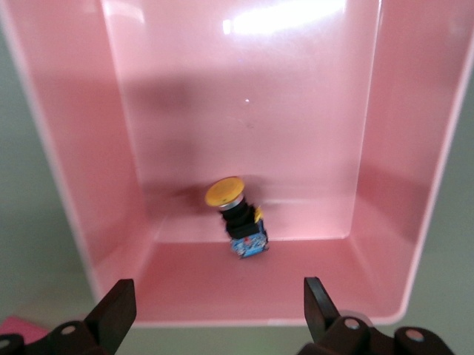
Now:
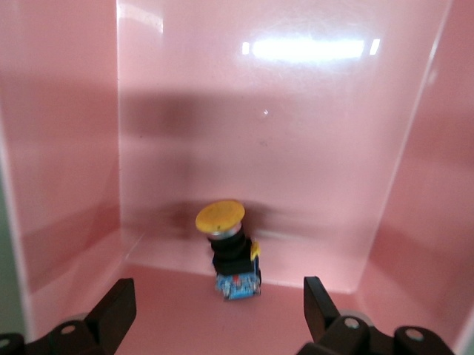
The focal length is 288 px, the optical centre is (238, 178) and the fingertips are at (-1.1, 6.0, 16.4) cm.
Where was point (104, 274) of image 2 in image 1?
[142, 253]
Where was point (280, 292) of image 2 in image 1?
[285, 245]
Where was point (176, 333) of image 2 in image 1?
[206, 287]
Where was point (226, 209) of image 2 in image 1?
[229, 185]
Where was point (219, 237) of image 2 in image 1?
[226, 208]
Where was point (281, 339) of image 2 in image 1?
[289, 279]
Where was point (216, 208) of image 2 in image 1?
[221, 185]
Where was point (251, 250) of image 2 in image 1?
[255, 215]
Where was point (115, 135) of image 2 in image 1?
[124, 125]
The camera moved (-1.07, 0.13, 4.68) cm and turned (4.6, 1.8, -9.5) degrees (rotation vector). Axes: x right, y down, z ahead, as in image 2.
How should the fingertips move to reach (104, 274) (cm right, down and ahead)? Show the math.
Match in image 1: (142, 253)
Lens distortion: small, but the point shifts too little to triangulate reliably
Estimated depth ≈ 23.4 cm
Right of the camera ≈ -11.0 cm
Down from the camera ≈ 7.9 cm
From the fingertips = (right, down, depth) - fingertips = (-11.0, 7.9, 23.4) - (-1.1, 6.0, 16.4) = (-9.9, 1.9, 7.0) cm
Between the fingers? no
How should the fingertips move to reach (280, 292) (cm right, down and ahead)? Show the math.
Match in image 1: (285, 245)
Lens distortion: small
Without the rotation = (285, 245) rotated by (-4.6, -1.8, 9.5) degrees = (263, 276)
Shift in x = 263 - 280 = -17 px
Pixels from centre = 263 - 238 = 25 px
Depth = (focal length × move right - pixels from centre × move ahead) / shift = (288 × (-1.07) - 25 × 4.68) / (-17) = (-308.16 - 117) / (-17) = -425.16 / (-17) = 25.0 cm
Right of the camera = (x - centre x) × depth / focal length = (280 - 238) × 25.0 / 288 = 3.6 cm
Down from the camera = (y - centre y) × depth / focal length = (292 - 178) × 25.0 / 288 = 9.9 cm
From the fingertips = (right, down, depth) - fingertips = (3.6, 9.9, 25.0) - (-1.1, 6.0, 16.4) = (4.7, 3.9, 8.6) cm
Between the fingers? no
